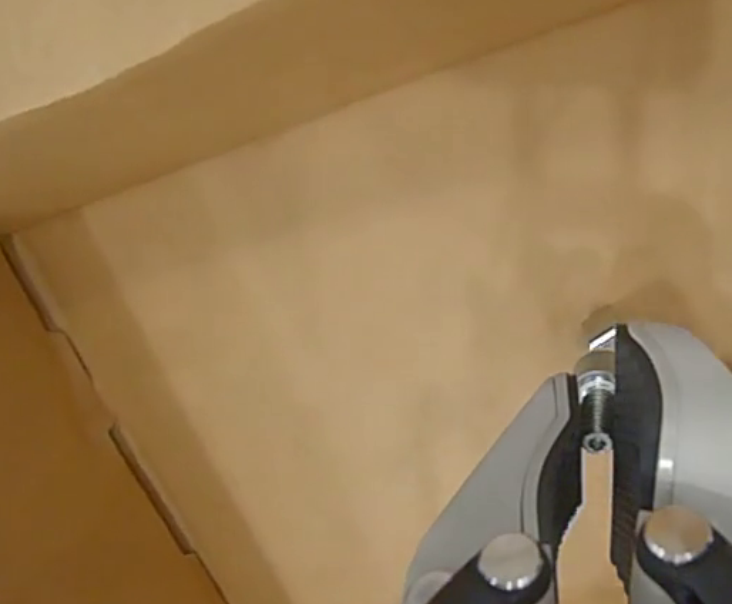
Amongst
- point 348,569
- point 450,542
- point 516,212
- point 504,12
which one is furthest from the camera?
point 348,569

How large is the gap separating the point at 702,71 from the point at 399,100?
0.260 ft

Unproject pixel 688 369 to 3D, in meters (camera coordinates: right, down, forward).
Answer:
(0.053, 0.010, 0.104)

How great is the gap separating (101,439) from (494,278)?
0.516 ft

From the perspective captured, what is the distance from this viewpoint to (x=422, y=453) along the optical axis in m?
0.223

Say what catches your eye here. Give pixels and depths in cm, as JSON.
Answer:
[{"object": "small threaded bolt", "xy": [591, 396], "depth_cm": 11.9}]

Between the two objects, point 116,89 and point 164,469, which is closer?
point 116,89

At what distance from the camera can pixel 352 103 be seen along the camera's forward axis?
7.81 inches

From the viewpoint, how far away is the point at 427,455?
0.730 ft

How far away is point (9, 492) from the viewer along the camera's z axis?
0.781ft

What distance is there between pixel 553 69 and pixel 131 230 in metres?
0.142

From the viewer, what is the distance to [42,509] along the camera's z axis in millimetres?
244

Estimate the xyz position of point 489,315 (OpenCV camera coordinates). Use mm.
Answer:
(37, 3, 199)

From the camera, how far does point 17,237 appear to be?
0.866 ft

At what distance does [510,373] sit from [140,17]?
0.125 meters

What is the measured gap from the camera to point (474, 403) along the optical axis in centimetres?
21.0

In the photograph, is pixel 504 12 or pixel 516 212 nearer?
pixel 504 12

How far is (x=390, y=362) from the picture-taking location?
218 millimetres
